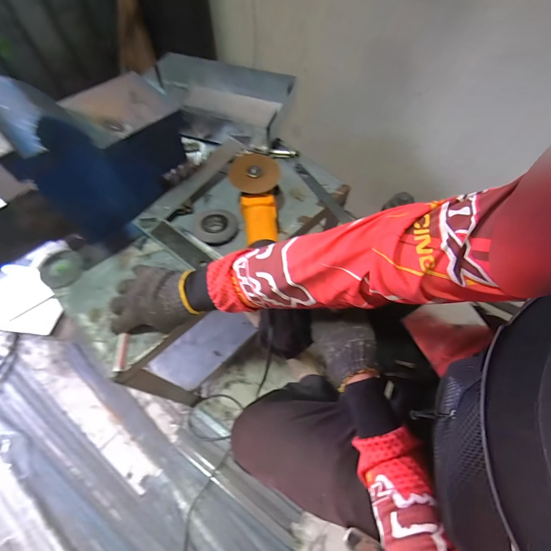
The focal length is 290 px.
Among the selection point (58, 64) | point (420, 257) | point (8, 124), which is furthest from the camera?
point (58, 64)

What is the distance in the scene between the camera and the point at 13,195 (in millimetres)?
422

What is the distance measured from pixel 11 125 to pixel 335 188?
1.842 feet

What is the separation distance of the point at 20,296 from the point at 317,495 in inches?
46.82

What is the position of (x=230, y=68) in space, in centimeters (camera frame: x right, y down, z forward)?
(-12.2, -55.8, 77.9)

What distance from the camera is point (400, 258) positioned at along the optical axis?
0.917 feet

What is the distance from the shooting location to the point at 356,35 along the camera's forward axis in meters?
0.785

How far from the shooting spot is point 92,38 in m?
1.223

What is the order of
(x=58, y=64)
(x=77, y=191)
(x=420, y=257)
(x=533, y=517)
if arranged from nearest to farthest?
1. (x=533, y=517)
2. (x=420, y=257)
3. (x=77, y=191)
4. (x=58, y=64)

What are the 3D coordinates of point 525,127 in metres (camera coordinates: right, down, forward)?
(0.602, -0.358, 0.699)

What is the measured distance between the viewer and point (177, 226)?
1.934 ft

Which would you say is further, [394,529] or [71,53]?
[71,53]

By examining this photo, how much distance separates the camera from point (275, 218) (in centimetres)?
56.4

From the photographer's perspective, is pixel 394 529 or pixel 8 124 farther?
pixel 8 124

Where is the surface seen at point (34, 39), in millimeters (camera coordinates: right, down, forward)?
(-925, -905, 1113)

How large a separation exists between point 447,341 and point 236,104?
82.0 cm

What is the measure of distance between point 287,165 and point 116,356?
541mm

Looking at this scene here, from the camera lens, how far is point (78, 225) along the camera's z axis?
52.8cm

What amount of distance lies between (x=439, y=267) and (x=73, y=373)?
1.136m

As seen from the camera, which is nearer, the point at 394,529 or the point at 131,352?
the point at 394,529

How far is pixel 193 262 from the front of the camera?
0.553 metres

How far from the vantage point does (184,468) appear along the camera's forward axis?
85.1cm

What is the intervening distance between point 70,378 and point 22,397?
0.142 meters
